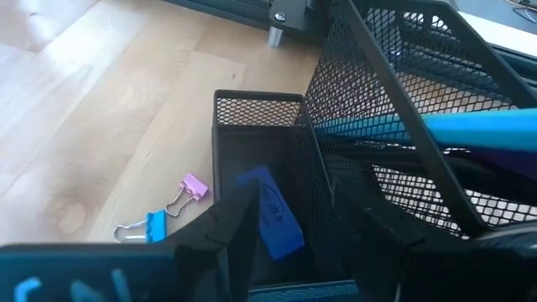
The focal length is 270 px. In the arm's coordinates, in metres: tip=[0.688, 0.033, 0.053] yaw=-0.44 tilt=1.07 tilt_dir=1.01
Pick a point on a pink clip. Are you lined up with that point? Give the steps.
Pink clip: pixel (191, 188)
Spot straight below the gripper: (269, 238)
Error right in the image: about -0.044 m
Error up in the image: about 0.026 m
Image right, in the arm's axes = (cos(yaw), sin(yaw)) = (cos(-0.44), sin(-0.44)) = (0.905, -0.426)
Image up, in the arm's axes = (-sin(yaw), cos(yaw)) = (0.426, 0.905)
Move = error right * image right + error up * image up = -0.044 * (0.905, -0.426) + 0.026 * (0.426, 0.905) = (-0.029, 0.042) m
Target = tip + move = (0.688, 0.033) + (-0.029, 0.042) = (0.659, 0.075) m
Length of the move = sqrt((-0.029)^2 + 0.042^2) = 0.051 m
Lined up (within 0.02 m)? 0.051 >= 0.02, so no
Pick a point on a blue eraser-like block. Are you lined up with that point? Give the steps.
Blue eraser-like block: pixel (270, 211)
Spot straight below the gripper: (269, 238)
Error right in the image: about 0.000 m
Error up in the image: about 0.014 m
Image right, in the arm's axes = (cos(yaw), sin(yaw)) = (cos(-0.44), sin(-0.44)) = (0.905, -0.426)
Image up, in the arm's axes = (-sin(yaw), cos(yaw)) = (0.426, 0.905)
Move = error right * image right + error up * image up = 0.000 * (0.905, -0.426) + 0.014 * (0.426, 0.905) = (0.006, 0.013) m
Target = tip + move = (0.688, 0.033) + (0.006, 0.013) = (0.694, 0.046) m
Length of the move = sqrt(0.006^2 + 0.013^2) = 0.014 m
Lined up (within 0.02 m)? 0.014 < 0.02, so yes
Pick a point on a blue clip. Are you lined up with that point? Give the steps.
Blue clip: pixel (147, 226)
Spot straight below the gripper: (269, 238)
Error right in the image: about -0.062 m
Error up in the image: about 0.002 m
Image right, in the arm's axes = (cos(yaw), sin(yaw)) = (cos(-0.44), sin(-0.44)) = (0.905, -0.426)
Image up, in the arm's axes = (-sin(yaw), cos(yaw)) = (0.426, 0.905)
Move = error right * image right + error up * image up = -0.062 * (0.905, -0.426) + 0.002 * (0.426, 0.905) = (-0.055, 0.028) m
Target = tip + move = (0.688, 0.033) + (-0.055, 0.028) = (0.633, 0.061) m
Length of the move = sqrt((-0.055)^2 + 0.028^2) = 0.062 m
Lined up (within 0.02 m)? 0.062 >= 0.02, so no
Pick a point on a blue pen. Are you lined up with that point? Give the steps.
Blue pen: pixel (436, 130)
Spot straight below the gripper: (269, 238)
Error right in the image: about 0.024 m
Error up in the image: about -0.005 m, ignoring height (the point only appears above the landing spot because of the viewpoint)
Image right, in the arm's axes = (cos(yaw), sin(yaw)) = (cos(-0.44), sin(-0.44)) = (0.905, -0.426)
Image up, in the arm's axes = (-sin(yaw), cos(yaw)) = (0.426, 0.905)
Move = error right * image right + error up * image up = 0.024 * (0.905, -0.426) + (-0.005) * (0.426, 0.905) = (0.020, -0.015) m
Target = tip + move = (0.688, 0.033) + (0.020, -0.015) = (0.708, 0.018) m
Length of the move = sqrt(0.020^2 + (-0.015)^2) = 0.025 m
Lined up (within 0.02 m)? 0.025 >= 0.02, so no
